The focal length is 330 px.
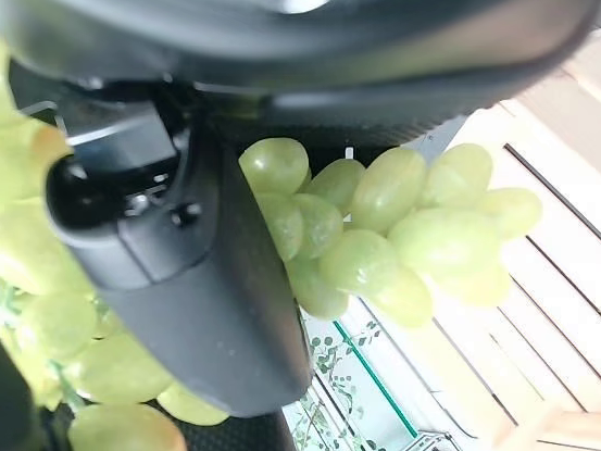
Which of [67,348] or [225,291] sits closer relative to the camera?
[225,291]

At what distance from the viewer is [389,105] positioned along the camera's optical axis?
0.209 ft

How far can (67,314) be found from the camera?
95mm

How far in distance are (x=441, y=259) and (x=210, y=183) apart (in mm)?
76

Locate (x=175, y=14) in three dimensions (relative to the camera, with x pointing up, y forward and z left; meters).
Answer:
(0.027, 0.042, 0.016)

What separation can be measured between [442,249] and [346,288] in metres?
0.032

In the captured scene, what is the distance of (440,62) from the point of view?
0.181 ft

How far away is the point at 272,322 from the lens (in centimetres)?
8.4

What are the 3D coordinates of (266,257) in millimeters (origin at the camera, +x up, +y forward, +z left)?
(-8, 81, 9)

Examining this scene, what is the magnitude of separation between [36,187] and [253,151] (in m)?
0.065

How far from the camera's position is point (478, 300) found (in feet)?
0.382

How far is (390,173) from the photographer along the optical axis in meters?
0.111

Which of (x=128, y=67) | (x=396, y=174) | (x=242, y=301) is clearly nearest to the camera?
(x=128, y=67)

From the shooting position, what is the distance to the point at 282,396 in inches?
3.69

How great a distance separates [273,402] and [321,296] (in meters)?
0.035

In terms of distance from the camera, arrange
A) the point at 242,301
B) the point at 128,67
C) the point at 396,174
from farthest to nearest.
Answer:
1. the point at 396,174
2. the point at 242,301
3. the point at 128,67

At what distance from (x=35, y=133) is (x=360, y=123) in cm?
8.9

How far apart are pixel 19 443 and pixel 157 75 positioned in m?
0.075

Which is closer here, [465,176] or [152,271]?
[152,271]

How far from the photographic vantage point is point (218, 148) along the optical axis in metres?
0.062

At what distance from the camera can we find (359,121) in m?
0.070

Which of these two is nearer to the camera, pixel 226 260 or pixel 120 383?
pixel 226 260

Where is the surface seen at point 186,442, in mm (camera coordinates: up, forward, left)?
(-62, 87, 32)
